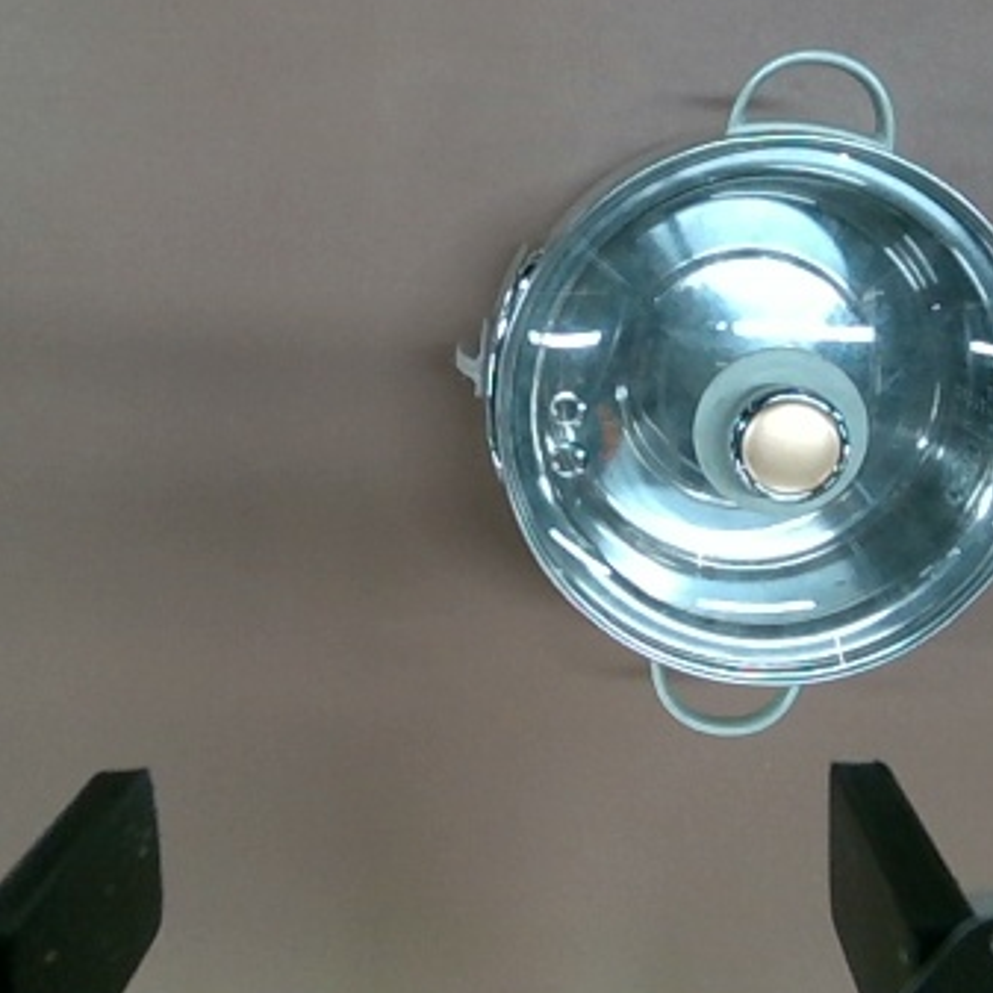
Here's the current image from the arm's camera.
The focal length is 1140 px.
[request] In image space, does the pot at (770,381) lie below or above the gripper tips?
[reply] above
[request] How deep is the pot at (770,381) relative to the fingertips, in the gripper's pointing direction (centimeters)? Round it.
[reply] approx. 29 centimeters
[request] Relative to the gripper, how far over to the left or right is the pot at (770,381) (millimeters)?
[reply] right by 93 millimeters
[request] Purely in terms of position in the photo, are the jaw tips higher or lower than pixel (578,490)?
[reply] lower
